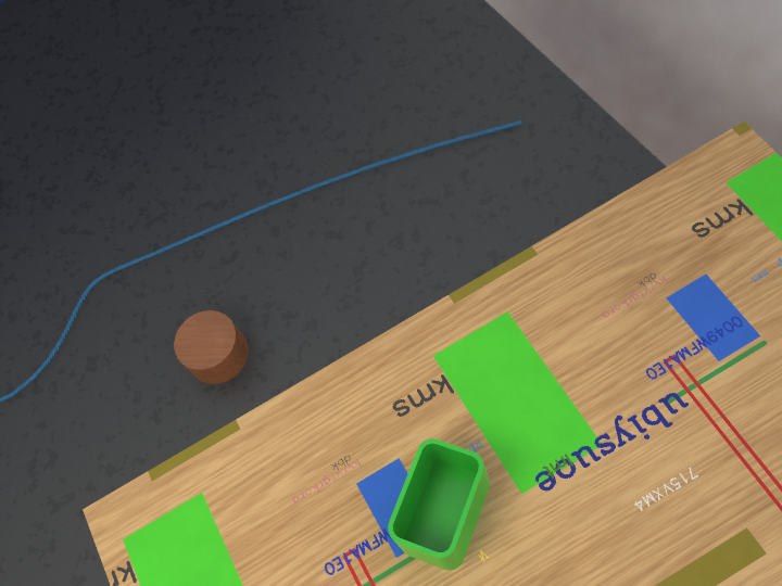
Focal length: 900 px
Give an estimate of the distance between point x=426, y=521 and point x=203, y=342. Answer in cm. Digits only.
22.2

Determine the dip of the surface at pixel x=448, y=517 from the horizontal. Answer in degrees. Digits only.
0

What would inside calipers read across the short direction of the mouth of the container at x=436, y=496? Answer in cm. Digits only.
4.1

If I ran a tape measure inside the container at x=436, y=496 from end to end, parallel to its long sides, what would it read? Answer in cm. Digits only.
6.8

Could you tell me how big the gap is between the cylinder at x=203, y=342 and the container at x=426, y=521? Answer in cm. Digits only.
17.4

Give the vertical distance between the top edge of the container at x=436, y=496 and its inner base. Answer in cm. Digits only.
4.4

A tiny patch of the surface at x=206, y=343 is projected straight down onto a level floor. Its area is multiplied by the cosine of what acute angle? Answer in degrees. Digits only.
0

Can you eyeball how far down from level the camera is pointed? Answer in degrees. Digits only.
61

